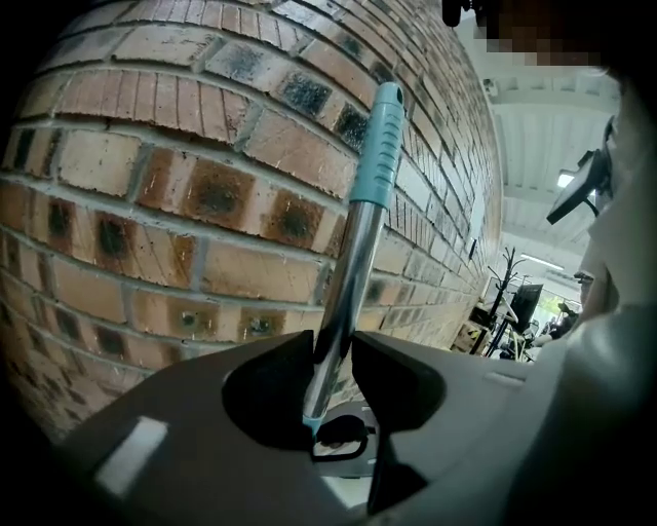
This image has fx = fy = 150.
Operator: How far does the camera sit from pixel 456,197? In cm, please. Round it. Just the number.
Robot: 34
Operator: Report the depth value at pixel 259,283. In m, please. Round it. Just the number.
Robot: 0.14
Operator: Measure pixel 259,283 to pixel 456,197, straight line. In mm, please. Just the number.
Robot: 491
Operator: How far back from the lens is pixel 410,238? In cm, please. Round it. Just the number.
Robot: 25
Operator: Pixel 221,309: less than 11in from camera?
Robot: yes
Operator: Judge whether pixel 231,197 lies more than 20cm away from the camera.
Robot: no
